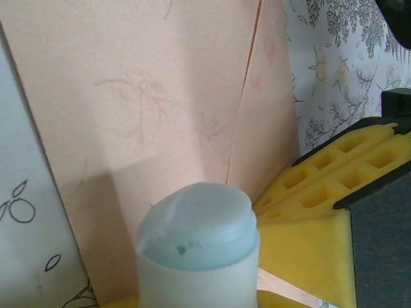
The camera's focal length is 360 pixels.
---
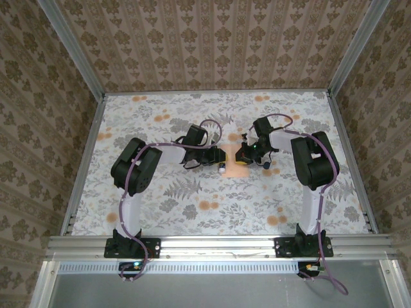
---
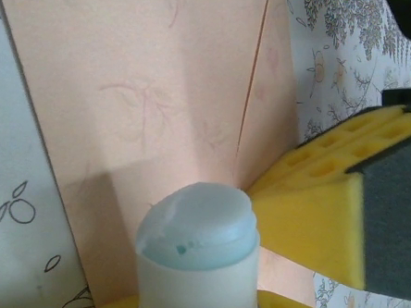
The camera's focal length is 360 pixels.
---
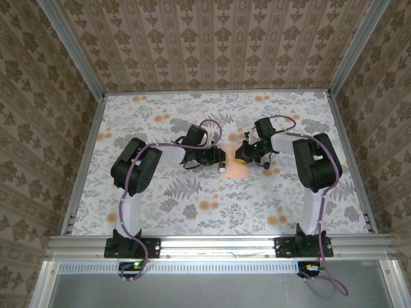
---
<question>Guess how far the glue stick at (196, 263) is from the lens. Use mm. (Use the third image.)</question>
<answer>58</answer>
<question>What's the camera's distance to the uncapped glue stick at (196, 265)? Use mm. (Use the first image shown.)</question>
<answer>56</answer>
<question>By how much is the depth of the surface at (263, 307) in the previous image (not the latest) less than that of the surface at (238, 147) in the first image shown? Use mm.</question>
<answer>45</answer>
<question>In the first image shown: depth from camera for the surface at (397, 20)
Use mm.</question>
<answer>133</answer>
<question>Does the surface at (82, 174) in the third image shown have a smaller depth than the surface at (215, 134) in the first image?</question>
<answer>yep</answer>
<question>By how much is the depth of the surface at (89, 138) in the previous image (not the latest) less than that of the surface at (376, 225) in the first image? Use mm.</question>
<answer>22</answer>
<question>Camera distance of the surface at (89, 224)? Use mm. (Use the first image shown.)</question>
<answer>81</answer>
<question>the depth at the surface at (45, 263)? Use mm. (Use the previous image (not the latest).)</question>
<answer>73</answer>
